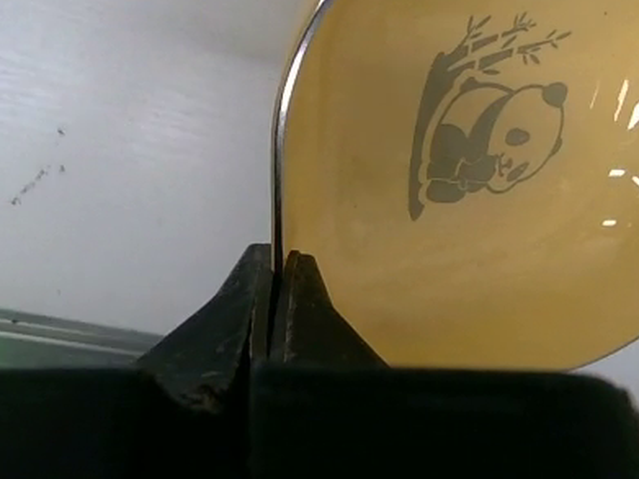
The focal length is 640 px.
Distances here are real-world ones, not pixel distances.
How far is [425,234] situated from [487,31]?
0.060m

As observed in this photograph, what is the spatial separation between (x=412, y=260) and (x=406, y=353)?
2.7 cm

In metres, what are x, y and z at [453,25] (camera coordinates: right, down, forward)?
(0.036, -0.057, 0.168)

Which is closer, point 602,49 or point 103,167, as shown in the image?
point 602,49

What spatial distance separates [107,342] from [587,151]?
0.716ft

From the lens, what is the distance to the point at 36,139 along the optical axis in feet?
0.774

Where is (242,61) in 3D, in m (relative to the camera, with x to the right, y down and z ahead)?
(-0.028, -0.065, 0.230)

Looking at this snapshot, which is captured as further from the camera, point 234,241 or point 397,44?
point 234,241

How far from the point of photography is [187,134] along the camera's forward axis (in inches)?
9.57

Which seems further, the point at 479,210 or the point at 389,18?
the point at 479,210

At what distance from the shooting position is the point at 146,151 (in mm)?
245

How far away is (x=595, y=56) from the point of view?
179 millimetres

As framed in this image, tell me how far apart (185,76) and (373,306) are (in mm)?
110

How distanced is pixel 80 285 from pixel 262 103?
11.3 cm

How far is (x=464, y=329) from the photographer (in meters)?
0.193

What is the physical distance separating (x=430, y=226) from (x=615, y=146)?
0.062 meters

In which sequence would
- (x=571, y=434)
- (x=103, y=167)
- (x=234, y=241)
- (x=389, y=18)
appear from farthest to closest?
1. (x=234, y=241)
2. (x=103, y=167)
3. (x=389, y=18)
4. (x=571, y=434)

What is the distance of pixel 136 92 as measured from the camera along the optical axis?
23.1cm

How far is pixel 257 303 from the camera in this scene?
0.106 m

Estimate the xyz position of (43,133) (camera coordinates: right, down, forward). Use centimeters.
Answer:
(-10.3, -4.0, 23.5)

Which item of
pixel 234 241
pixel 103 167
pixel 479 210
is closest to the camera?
pixel 479 210

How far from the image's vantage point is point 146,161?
24.7cm

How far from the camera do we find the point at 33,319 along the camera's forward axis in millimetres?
282
